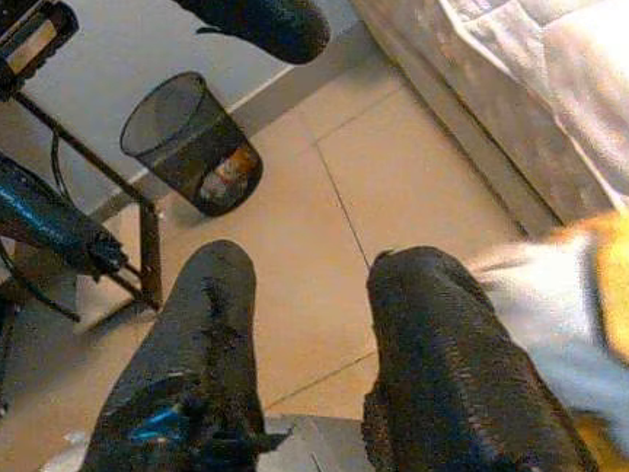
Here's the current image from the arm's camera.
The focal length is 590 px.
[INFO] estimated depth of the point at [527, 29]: 43.0 cm
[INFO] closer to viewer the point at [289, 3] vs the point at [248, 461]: The point at [248, 461]
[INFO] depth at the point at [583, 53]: 37.4 cm
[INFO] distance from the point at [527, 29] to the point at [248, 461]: 43.4 cm
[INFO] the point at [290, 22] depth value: 15.9 cm
